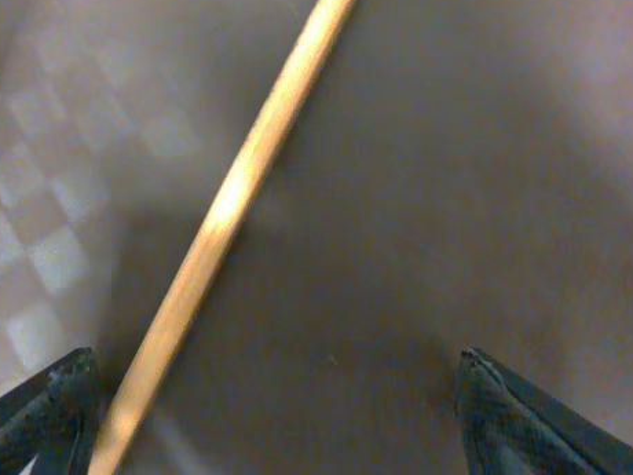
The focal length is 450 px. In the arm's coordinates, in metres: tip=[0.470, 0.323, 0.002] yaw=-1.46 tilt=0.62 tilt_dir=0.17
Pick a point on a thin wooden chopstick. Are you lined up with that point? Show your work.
Thin wooden chopstick: at (307, 57)
Going straight down, the gripper lands at: (284, 383)
Error right in the picture ≈ 0.006 m
Error up in the picture ≈ 0.079 m
Picture right, in the arm's axes = (cos(yaw), sin(yaw)) = (cos(-1.46), sin(-1.46)) = (0.111, -0.994)
Picture up, in the arm's axes = (-sin(yaw), cos(yaw)) = (0.994, 0.111)
Move = error right × picture right + error up × picture up = 0.006 × (0.111, -0.994) + 0.079 × (0.994, 0.111) = (0.079, 0.003) m
Target = tip + move = (0.470, 0.323) + (0.079, 0.003) = (0.549, 0.326) m
Distance to move = √(0.079² + 0.003²) = 0.079 m
Lined up (within 0.02 m)? 0.079 ≥ 0.02, so no
